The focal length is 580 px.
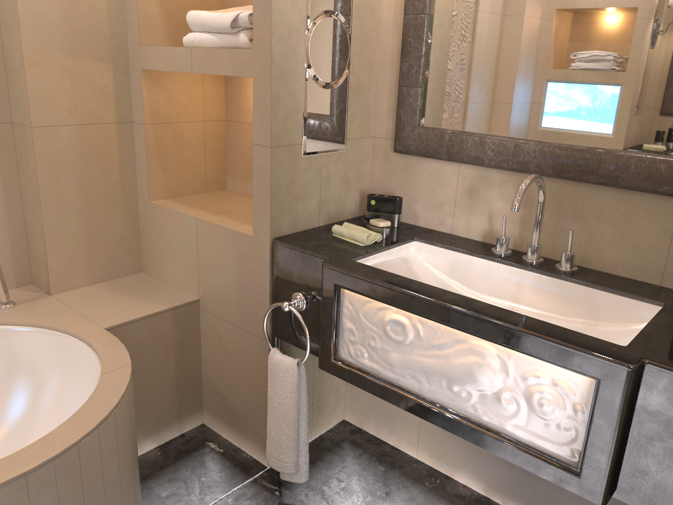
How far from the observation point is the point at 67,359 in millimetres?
1852

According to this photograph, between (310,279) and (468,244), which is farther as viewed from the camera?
(468,244)

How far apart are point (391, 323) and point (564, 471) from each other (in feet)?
1.73

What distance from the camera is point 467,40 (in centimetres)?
176

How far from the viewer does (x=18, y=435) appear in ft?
6.08

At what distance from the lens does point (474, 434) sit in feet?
4.58

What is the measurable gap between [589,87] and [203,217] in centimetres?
129

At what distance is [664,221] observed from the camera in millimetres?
1522

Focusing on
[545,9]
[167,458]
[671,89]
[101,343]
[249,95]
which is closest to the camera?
[671,89]

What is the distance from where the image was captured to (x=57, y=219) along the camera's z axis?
207 cm

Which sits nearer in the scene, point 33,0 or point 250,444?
point 33,0

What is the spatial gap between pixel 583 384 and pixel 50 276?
179cm

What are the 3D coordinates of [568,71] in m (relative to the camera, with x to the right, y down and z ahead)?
(0.63, -0.49, 1.58)

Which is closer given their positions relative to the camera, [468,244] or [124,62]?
[468,244]

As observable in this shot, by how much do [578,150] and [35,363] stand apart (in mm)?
1785

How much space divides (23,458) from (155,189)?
3.94 ft

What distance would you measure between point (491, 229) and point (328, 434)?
1032 mm

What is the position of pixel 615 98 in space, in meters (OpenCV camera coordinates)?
(0.73, -0.40, 1.52)

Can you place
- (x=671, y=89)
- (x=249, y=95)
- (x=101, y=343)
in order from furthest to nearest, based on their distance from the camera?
(x=249, y=95) > (x=101, y=343) > (x=671, y=89)

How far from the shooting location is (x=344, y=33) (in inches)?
72.4

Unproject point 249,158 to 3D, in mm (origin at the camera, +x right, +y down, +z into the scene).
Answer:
(-354, -381, 2370)

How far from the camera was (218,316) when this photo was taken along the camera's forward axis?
2.09 meters

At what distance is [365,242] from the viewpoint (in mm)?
1782
